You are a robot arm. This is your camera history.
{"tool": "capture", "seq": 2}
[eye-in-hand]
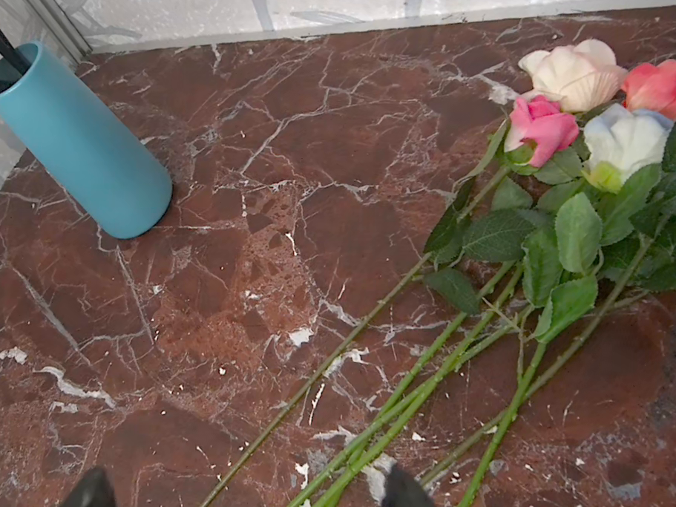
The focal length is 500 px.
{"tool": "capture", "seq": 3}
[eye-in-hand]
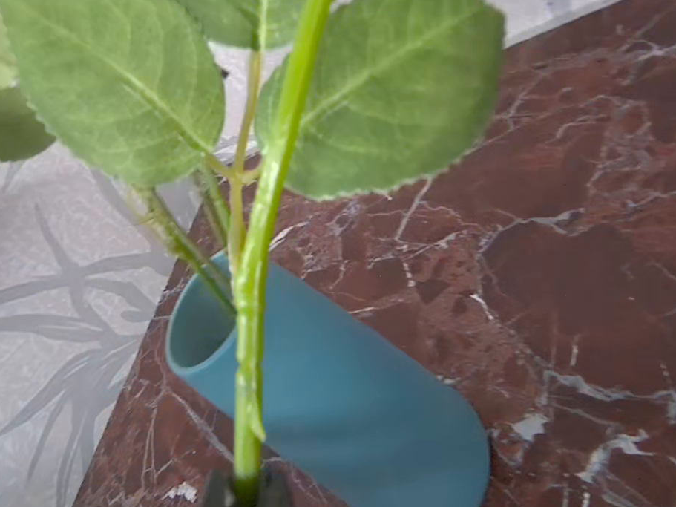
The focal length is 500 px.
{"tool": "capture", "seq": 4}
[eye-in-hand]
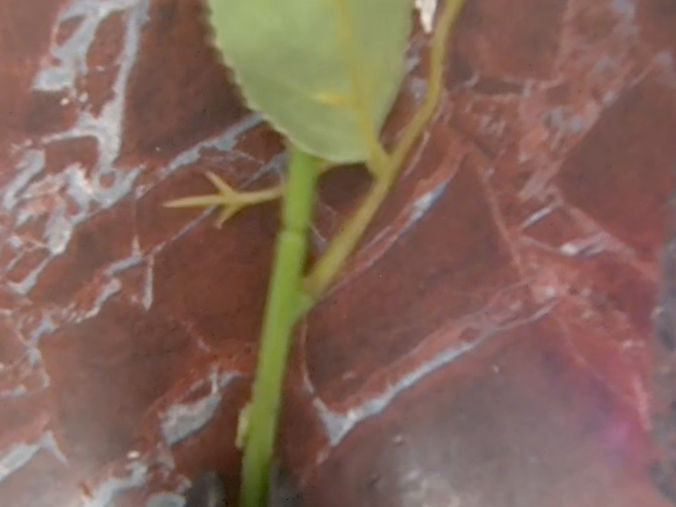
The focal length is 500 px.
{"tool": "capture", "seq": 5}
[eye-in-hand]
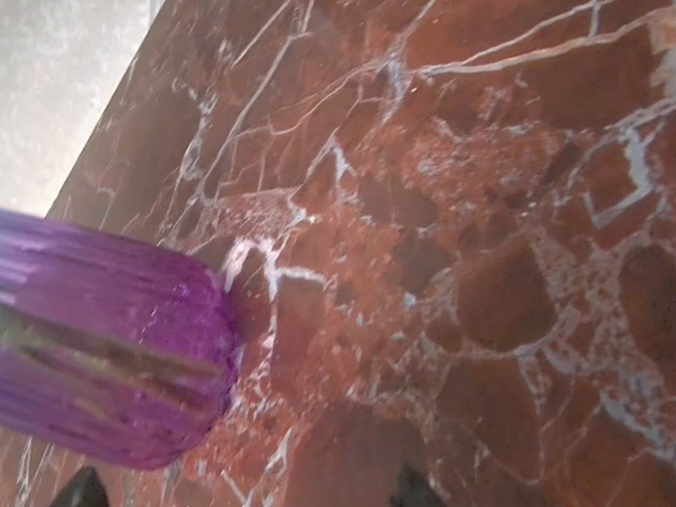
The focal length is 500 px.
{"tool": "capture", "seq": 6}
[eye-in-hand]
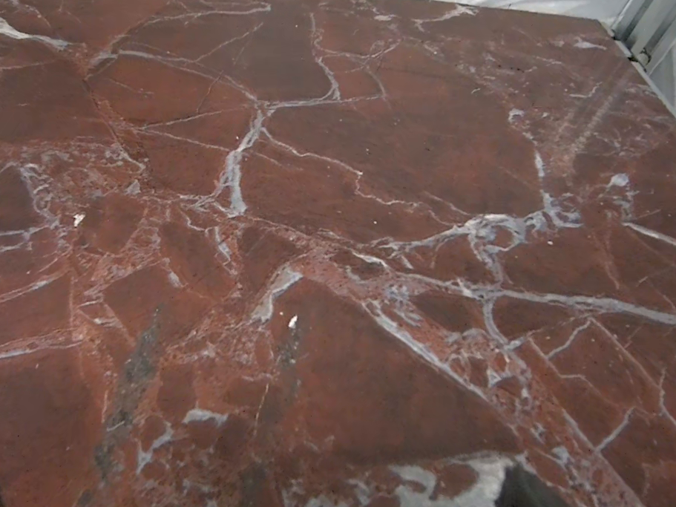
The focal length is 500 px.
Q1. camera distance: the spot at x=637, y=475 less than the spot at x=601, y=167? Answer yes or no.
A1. Yes.

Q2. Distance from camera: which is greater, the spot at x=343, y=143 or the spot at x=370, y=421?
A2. The spot at x=343, y=143.

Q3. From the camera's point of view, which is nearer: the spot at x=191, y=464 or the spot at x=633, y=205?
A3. The spot at x=191, y=464.

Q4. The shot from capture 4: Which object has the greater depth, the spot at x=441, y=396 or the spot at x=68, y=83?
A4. The spot at x=441, y=396.

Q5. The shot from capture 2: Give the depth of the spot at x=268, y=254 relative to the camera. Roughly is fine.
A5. 50 centimetres.

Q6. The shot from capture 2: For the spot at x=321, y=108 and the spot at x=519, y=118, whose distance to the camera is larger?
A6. The spot at x=321, y=108.

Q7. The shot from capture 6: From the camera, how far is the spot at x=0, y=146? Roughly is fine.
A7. 21 centimetres.

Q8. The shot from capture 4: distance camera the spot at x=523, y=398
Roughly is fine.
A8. 11 centimetres.

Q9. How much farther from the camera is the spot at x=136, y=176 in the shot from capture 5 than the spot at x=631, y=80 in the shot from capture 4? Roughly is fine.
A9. 30 centimetres.

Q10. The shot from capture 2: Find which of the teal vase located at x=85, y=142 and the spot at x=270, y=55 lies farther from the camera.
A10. The spot at x=270, y=55.

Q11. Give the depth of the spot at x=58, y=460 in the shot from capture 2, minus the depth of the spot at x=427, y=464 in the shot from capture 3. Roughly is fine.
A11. 14 centimetres.

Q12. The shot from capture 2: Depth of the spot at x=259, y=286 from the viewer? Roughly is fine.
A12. 49 centimetres.

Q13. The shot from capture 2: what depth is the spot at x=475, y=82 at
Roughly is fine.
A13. 54 centimetres.

